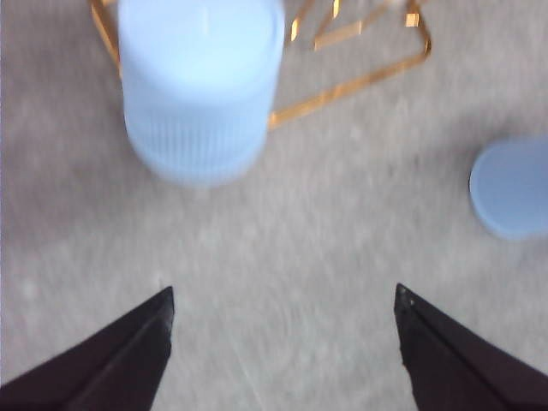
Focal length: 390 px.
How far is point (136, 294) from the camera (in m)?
0.267
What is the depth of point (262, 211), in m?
0.289
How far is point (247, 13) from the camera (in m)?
0.141
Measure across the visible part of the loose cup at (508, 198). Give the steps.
Physical size ≈ 8.3 cm
Edges: (508, 139), (508, 238)
Size in pixels = 238 - 139 = 99 px
